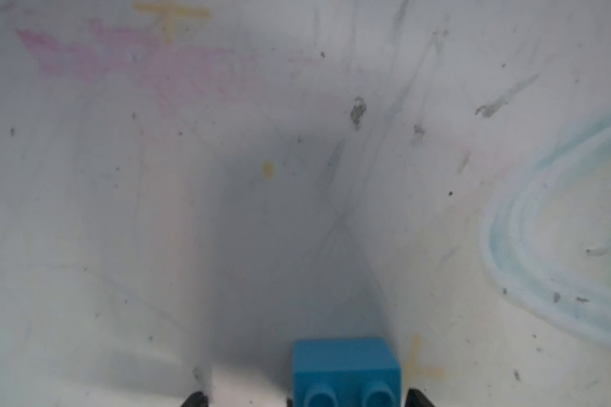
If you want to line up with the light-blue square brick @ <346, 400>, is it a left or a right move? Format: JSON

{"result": "right"}

